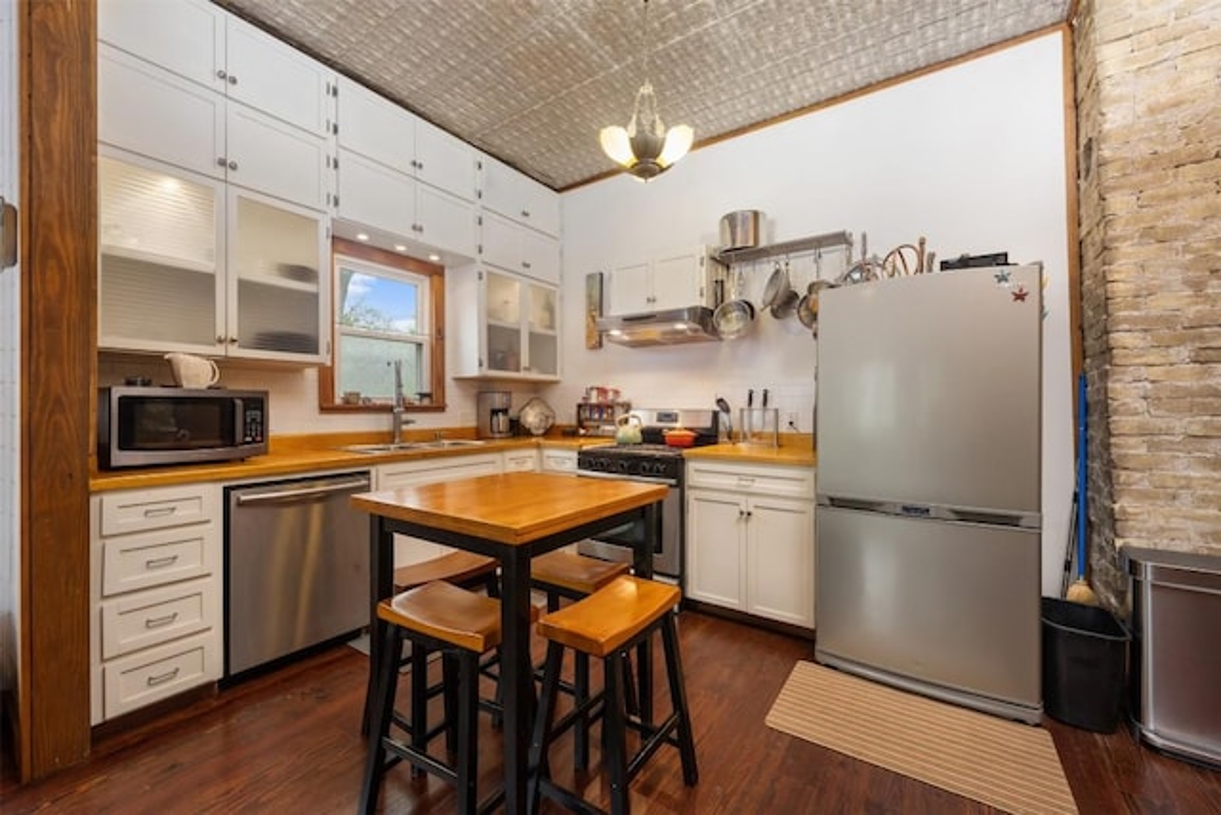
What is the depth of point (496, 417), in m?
3.872
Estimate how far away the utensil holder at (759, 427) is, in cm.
330.1
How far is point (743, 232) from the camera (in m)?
3.254
